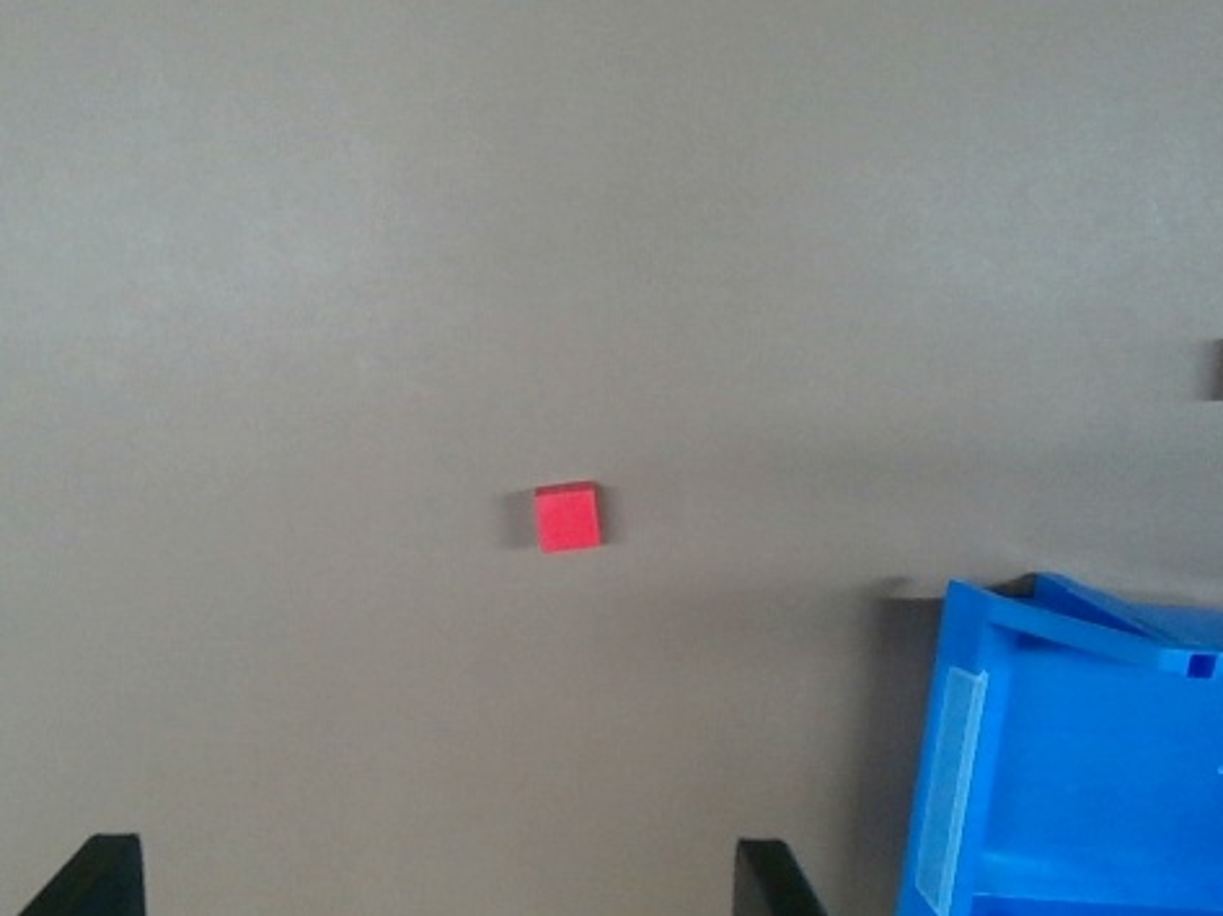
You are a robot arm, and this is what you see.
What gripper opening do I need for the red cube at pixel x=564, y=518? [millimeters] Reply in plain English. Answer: Width-wise, the red cube at pixel x=564, y=518 comes in at 39 millimetres.
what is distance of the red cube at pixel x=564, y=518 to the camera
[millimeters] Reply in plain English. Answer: In this image, the depth of the red cube at pixel x=564, y=518 is roughly 608 millimetres.
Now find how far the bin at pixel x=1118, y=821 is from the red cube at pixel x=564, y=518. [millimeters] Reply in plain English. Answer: Going straight from the red cube at pixel x=564, y=518 to the bin at pixel x=1118, y=821 covers 414 millimetres.
